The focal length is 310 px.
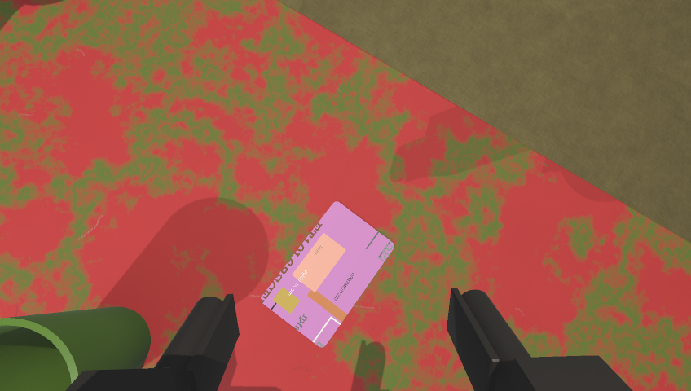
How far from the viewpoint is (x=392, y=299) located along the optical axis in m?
0.219

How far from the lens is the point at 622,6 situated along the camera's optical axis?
1067mm

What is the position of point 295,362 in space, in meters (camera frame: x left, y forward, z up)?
(0.033, 0.208, -0.111)

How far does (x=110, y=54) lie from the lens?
0.229 meters

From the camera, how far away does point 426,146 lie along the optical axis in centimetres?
23.8

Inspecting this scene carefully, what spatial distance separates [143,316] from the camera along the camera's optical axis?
0.671ft

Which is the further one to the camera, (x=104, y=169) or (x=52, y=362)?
(x=104, y=169)

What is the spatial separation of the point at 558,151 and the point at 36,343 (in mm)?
1164

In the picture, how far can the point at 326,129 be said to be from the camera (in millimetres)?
234

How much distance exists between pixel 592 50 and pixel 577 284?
1158 millimetres

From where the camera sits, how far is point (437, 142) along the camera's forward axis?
24.0 centimetres

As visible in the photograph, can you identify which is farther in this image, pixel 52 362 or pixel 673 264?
pixel 673 264

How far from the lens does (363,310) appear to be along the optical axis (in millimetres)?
216

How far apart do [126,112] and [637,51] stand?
145.4 centimetres

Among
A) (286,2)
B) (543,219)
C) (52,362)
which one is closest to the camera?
(52,362)

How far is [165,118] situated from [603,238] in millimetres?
337

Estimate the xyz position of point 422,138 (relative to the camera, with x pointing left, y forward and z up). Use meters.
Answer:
(-0.059, 0.239, 0.043)
